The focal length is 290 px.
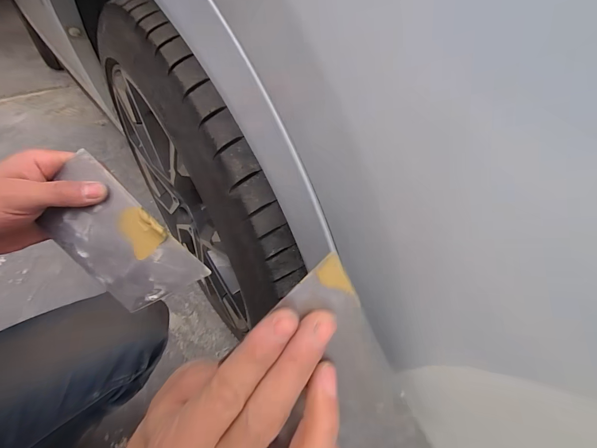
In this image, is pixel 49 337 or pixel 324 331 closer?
pixel 324 331

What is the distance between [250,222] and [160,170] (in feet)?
1.180

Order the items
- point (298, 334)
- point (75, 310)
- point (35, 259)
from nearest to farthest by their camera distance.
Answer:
point (298, 334) → point (75, 310) → point (35, 259)

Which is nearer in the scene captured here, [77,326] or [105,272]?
[105,272]

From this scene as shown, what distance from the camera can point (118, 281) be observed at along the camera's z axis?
0.244 m

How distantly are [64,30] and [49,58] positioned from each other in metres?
2.112

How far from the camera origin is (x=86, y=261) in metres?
0.245

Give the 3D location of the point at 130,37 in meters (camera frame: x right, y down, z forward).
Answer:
(-0.179, -0.199, 0.314)

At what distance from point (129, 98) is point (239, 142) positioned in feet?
1.101

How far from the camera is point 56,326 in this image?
1.251 feet

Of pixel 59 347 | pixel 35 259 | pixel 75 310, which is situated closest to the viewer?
pixel 59 347

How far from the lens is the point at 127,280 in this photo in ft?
0.799

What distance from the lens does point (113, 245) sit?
241mm

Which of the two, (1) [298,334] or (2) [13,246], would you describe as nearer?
(1) [298,334]

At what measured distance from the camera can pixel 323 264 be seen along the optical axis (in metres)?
0.130

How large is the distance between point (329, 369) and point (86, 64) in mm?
817

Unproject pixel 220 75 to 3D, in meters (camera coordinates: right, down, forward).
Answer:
(-0.045, -0.085, 0.169)

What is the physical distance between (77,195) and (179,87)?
13.5 centimetres

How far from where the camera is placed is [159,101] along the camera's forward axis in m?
0.300

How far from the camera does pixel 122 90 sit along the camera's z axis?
0.484m

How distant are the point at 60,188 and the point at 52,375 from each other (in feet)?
0.909

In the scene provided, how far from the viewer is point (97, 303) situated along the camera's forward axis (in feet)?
1.321

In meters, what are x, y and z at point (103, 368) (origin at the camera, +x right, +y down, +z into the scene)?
(-0.248, 0.184, 0.374)
